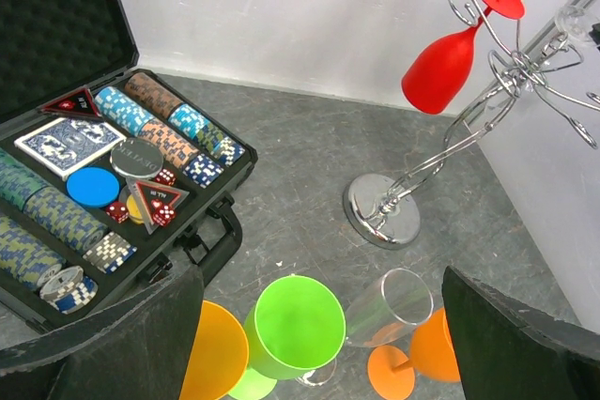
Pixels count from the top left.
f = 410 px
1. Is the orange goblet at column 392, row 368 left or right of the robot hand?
Right
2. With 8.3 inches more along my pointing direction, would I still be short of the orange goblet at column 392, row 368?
No
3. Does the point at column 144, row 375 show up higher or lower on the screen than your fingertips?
Lower
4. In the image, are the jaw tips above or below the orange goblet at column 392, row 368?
Above
